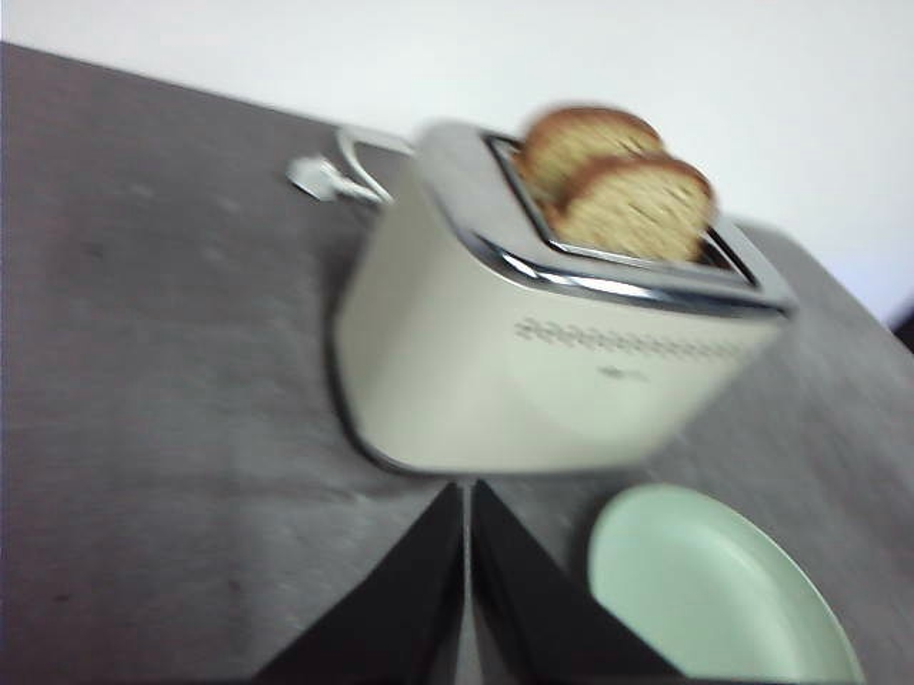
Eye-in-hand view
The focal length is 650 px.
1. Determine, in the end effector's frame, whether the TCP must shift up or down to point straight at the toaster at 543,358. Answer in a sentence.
In the gripper frame, the vertical direction toward the toaster at 543,358 is down.
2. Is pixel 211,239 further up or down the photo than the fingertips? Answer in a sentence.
Pixel 211,239 is further up in the photo.
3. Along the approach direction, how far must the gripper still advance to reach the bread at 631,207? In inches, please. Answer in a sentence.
The bread at 631,207 lies ahead of the gripper tips, along the gripper axis, by 10.0 in.
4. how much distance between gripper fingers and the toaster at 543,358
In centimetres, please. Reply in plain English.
Straight-line range from the fingertips to the toaster at 543,358: 22.6 cm.
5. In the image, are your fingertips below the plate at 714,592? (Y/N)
N.
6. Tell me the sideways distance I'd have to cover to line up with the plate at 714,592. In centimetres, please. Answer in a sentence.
In the left-right direction, the plate at 714,592 is displaced from the claw by 17.3 cm right.
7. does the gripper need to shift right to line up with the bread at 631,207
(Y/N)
Y.
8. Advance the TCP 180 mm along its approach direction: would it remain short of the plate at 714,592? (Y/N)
Y.
